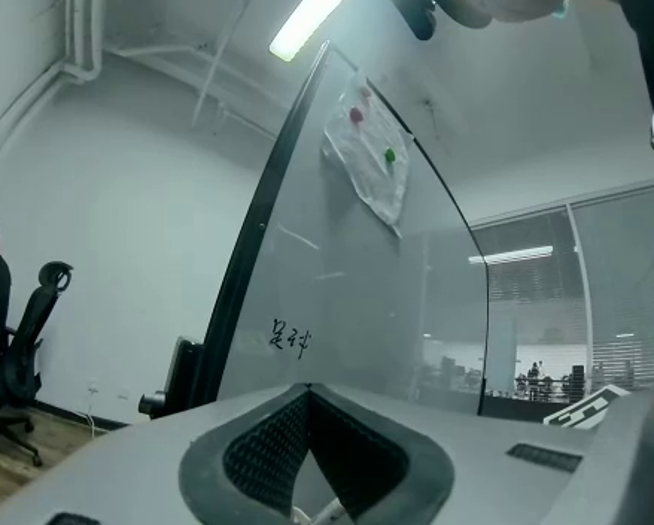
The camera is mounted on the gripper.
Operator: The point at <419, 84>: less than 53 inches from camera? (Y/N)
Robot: N
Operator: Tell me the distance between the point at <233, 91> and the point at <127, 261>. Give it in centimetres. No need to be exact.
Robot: They're about 194 centimetres apart.
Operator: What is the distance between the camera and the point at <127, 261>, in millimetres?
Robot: 1397 millimetres.
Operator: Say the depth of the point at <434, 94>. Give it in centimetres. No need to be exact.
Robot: 180 centimetres, roughly.
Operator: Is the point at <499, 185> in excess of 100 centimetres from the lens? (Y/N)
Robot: Y
